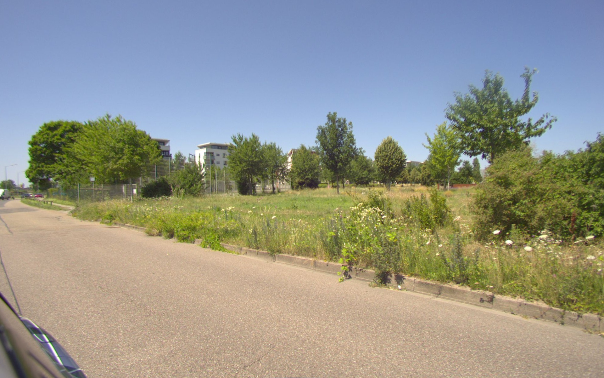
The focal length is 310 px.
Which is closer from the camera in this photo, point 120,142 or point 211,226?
point 211,226

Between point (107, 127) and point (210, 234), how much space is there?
100 ft

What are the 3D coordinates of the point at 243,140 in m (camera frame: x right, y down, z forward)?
(-7.80, -6.65, 45.09)

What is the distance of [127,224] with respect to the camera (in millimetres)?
13516

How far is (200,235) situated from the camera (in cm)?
908

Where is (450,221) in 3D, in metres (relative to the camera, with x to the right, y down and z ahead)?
(4.03, 0.86, 8.27)

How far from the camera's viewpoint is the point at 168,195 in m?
28.6

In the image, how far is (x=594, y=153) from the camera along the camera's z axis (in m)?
6.34

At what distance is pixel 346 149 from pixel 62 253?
2977 cm

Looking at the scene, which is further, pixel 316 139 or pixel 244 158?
pixel 244 158

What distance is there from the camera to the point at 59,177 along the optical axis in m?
52.7

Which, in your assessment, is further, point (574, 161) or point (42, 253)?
point (42, 253)

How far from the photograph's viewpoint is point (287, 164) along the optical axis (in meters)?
60.3

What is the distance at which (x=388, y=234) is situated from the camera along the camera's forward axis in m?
5.31

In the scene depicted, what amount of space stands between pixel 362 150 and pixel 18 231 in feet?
97.9

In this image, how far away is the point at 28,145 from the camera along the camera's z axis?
54.4 metres

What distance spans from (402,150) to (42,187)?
6658 centimetres

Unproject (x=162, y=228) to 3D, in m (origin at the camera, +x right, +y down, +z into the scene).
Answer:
(-4.64, 1.37, 10.83)

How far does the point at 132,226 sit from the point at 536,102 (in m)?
16.1

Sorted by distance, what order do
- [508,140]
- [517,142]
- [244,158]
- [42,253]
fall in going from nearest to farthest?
[42,253], [517,142], [508,140], [244,158]

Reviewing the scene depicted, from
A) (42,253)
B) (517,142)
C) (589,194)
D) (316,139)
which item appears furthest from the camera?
(316,139)

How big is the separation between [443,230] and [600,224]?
9.74 feet

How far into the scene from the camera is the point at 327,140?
3504cm
